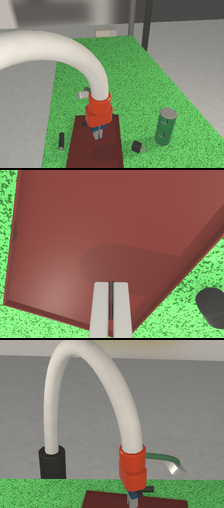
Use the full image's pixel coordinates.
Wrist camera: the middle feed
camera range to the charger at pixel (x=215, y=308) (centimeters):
18
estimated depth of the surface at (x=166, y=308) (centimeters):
22
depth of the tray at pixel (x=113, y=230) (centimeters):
16
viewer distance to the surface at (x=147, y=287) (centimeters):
20
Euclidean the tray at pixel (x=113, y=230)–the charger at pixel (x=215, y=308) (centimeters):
13
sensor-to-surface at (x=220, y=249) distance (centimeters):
17
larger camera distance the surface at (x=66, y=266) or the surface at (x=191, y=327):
surface at (x=191, y=327)
